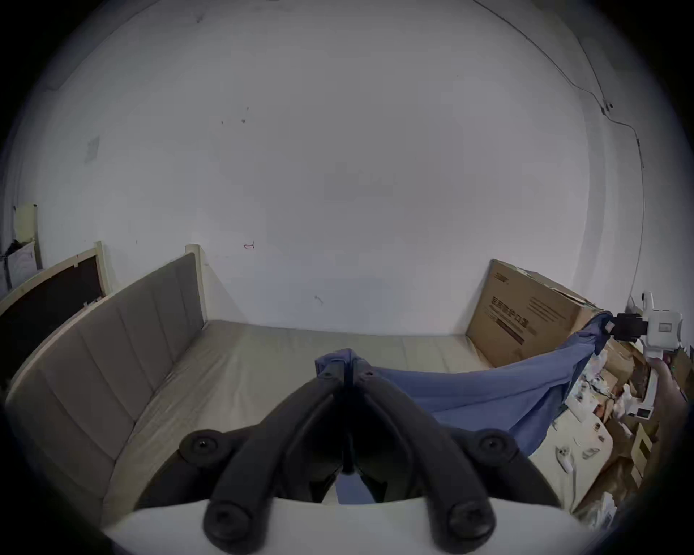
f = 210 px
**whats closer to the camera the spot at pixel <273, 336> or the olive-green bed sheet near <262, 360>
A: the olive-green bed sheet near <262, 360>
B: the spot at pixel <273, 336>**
A

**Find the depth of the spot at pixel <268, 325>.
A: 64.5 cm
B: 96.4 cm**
B

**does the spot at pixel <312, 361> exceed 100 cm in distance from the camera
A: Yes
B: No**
B

